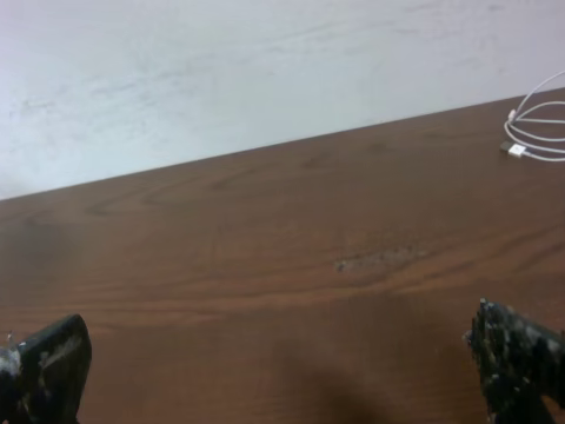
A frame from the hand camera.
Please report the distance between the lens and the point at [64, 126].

60.4 centimeters

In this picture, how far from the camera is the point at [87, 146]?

62.3 centimeters

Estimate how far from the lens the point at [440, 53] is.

54.6 centimeters

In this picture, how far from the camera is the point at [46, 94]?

57.6 centimeters

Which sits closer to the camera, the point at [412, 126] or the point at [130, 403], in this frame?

The point at [130, 403]

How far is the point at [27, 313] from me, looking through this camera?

38.6 centimeters

